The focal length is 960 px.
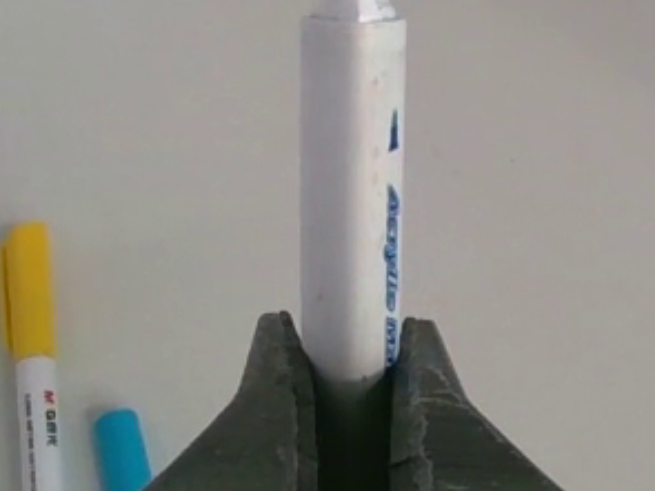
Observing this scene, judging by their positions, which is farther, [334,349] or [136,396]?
[136,396]

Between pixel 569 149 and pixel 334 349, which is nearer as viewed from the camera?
pixel 334 349

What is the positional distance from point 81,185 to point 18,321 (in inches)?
2.06

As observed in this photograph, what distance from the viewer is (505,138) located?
1.187ft

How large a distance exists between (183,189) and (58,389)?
0.08 m

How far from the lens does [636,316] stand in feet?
1.11

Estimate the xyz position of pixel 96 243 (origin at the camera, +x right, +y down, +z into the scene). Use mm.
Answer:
(-70, -1, 294)

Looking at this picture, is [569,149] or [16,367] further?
[569,149]

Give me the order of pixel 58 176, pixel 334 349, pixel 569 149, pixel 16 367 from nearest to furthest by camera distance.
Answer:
pixel 334 349, pixel 16 367, pixel 58 176, pixel 569 149

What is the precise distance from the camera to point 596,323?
332 mm

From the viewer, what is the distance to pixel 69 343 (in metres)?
0.28

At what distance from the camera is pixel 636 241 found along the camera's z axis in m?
0.36

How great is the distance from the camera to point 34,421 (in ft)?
0.85

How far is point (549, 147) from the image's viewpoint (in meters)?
0.37

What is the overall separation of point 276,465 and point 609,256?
0.929 feet

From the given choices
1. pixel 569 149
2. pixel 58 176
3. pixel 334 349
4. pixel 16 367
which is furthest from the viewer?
pixel 569 149

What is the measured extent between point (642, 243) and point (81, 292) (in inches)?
8.09

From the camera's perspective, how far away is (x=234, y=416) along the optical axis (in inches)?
3.97

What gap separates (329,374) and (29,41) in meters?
0.24

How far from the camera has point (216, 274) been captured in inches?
11.82

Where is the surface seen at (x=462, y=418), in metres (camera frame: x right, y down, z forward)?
(0.014, 0.018, 0.100)

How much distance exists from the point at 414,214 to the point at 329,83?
226 mm

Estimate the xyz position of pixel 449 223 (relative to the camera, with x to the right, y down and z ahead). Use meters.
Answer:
(0.043, -0.008, 0.336)
